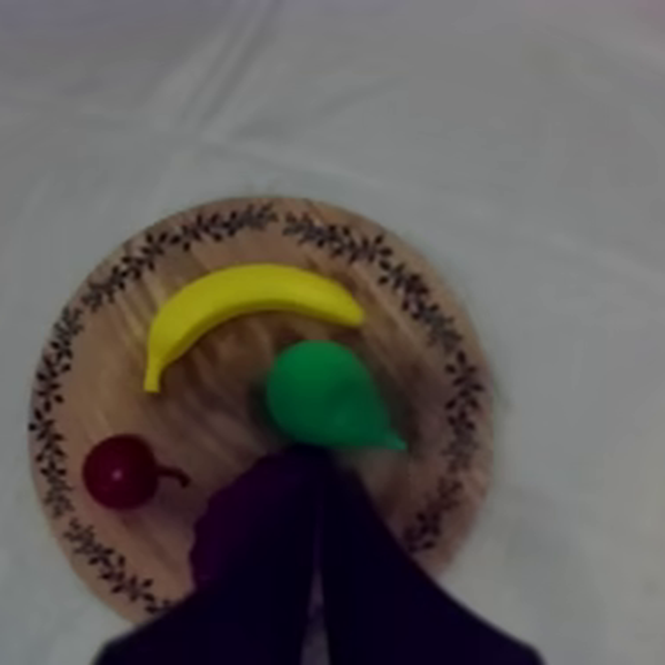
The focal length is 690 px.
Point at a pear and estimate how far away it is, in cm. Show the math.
Location: (322, 393)
Edge pixels: (266, 395), (381, 395)
Apparent size = 381 - 266 = 115 px
True size: about 6.5 cm
Depth = focal length * true size / apparent size = 690 * 6.5 / 115 = 39.0 cm
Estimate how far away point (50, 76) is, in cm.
51.1
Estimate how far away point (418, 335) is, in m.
0.414
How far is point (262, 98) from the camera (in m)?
0.474
